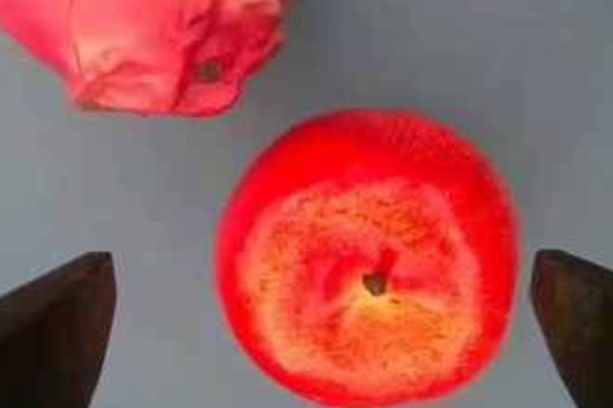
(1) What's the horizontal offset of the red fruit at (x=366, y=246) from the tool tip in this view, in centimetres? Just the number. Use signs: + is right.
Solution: 1.2
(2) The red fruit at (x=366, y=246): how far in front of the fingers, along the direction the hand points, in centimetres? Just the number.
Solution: 2.3
